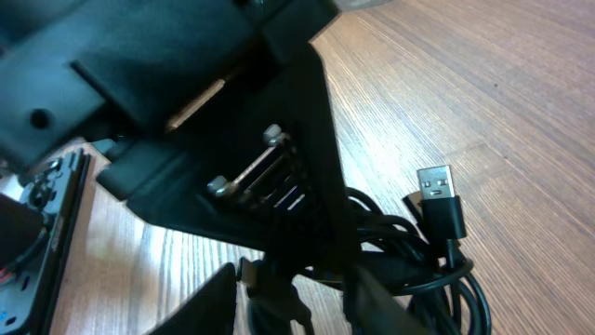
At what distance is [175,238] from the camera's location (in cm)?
31.1

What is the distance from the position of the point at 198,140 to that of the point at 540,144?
31.4cm

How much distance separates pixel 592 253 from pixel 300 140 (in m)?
0.25

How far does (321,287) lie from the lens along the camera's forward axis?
243 millimetres

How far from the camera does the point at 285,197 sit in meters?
0.10

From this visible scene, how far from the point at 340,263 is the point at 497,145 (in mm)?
243

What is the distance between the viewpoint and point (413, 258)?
12.8 cm

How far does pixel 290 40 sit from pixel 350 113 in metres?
0.30

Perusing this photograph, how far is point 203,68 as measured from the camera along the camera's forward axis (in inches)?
2.16

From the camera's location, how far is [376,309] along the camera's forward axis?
0.07 m

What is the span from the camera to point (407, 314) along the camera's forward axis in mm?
63

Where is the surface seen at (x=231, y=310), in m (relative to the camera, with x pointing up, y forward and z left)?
(-0.040, 0.085, 0.018)

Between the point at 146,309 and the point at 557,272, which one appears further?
the point at 146,309

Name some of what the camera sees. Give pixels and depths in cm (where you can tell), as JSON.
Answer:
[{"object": "USB plug", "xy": [435, 186], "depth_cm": 11.5}, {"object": "cables", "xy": [419, 270]}]

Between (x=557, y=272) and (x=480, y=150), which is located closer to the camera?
(x=557, y=272)

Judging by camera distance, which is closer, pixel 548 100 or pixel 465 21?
pixel 548 100

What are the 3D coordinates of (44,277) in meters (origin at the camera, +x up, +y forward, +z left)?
(-0.110, 0.296, 0.248)

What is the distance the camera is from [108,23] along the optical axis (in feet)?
0.15
